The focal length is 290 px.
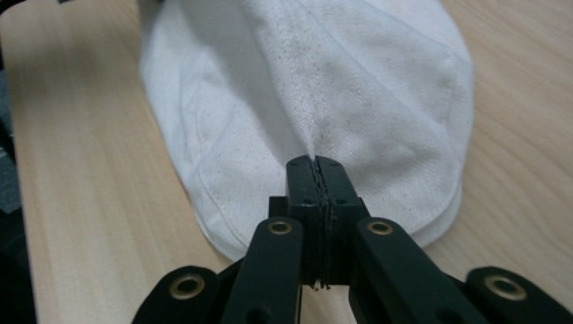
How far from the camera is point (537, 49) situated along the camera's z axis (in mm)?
200

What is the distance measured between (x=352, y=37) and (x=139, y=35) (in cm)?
19.7

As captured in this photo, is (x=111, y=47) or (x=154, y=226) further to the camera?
(x=111, y=47)

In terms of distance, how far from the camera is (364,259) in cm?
6.5

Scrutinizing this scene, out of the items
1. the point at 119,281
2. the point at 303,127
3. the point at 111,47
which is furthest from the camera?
the point at 111,47

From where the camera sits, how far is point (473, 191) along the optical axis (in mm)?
152

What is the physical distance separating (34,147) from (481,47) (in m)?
0.320

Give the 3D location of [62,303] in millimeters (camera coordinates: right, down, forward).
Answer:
(-109, 69, 143)

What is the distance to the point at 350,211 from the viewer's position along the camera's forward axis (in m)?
0.078

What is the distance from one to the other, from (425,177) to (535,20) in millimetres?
182

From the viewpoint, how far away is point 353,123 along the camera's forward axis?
0.128m

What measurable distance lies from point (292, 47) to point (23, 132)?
8.36 inches

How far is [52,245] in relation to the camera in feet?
0.526

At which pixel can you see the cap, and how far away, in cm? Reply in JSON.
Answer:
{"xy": [325, 87], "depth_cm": 12.5}

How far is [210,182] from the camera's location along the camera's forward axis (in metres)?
0.140

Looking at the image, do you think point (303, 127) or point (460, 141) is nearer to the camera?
point (303, 127)

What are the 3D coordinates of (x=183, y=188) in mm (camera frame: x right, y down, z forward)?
(-60, 16, 171)

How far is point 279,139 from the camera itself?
13.3 cm
